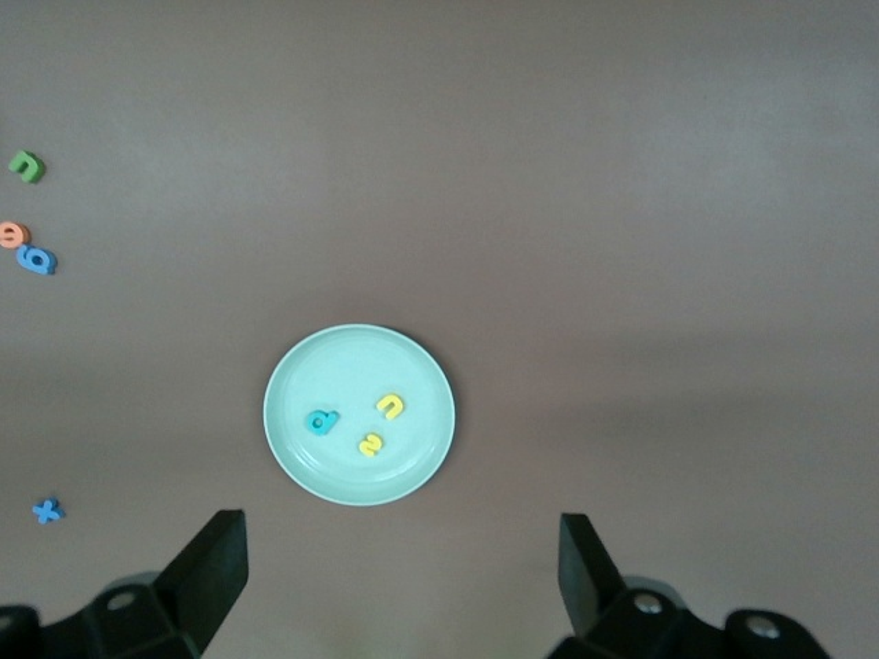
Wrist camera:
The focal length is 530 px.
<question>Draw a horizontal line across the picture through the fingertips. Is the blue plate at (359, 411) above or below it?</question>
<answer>above</answer>
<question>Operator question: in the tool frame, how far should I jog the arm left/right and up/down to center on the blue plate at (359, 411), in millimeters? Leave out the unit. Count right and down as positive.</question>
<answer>[-75, 73]</answer>
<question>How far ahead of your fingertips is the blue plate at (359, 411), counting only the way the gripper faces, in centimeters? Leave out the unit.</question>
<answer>40.3</answer>
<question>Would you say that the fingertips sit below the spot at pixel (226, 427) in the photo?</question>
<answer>yes</answer>
